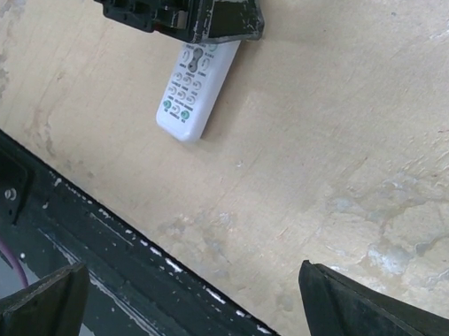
Question: Would you say the white remote control is less than 10 centimetres from the gripper's fingertips?
1. No
2. Yes
Answer: 1

